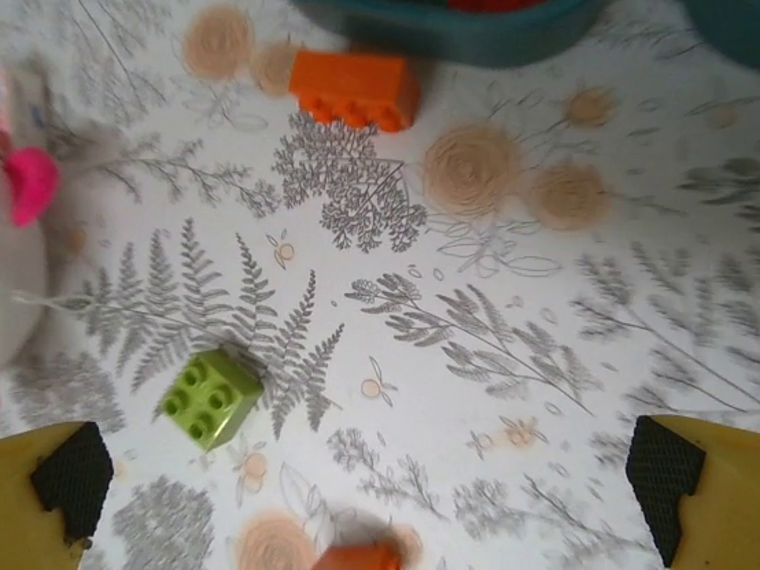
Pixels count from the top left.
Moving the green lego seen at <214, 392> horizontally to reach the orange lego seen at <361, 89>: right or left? Right
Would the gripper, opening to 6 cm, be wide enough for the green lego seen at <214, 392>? Yes
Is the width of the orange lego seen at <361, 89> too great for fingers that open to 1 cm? Yes
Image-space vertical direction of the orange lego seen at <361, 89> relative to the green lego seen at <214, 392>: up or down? Up
